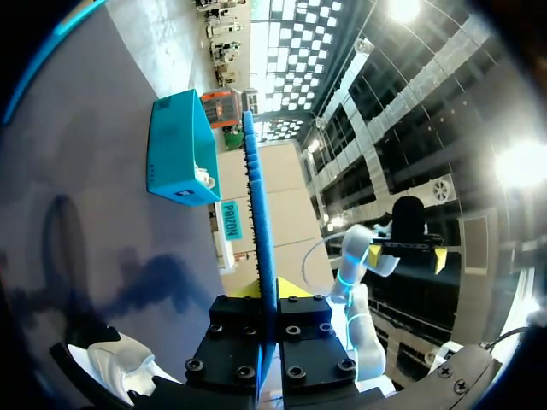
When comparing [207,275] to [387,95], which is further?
[387,95]

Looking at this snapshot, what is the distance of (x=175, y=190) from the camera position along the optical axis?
0.443 metres

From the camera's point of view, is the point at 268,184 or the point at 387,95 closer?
the point at 268,184

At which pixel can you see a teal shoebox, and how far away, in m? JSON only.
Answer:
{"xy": [175, 154], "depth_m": 0.391}

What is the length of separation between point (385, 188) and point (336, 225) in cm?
313.7

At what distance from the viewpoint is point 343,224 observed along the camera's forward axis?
6.853m

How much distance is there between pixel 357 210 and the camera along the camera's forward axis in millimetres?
5907

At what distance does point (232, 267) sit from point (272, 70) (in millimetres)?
6834

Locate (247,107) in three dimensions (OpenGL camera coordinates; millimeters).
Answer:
(-504, 2093, -3265)

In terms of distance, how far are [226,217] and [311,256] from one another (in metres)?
1.233

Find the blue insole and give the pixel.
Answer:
(258, 248)

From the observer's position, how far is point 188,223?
2.177 feet

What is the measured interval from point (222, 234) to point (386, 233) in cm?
166.4

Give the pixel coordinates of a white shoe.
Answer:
[120, 368]

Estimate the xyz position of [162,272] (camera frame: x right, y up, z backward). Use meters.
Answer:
(-0.281, -0.164, -0.383)

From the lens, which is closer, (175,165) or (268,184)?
(175,165)

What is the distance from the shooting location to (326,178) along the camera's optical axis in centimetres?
756.1

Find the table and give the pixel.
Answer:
(78, 196)

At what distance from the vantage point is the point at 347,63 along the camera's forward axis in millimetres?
4491

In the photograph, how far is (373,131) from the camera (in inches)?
173.35

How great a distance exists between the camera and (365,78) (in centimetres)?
408.2
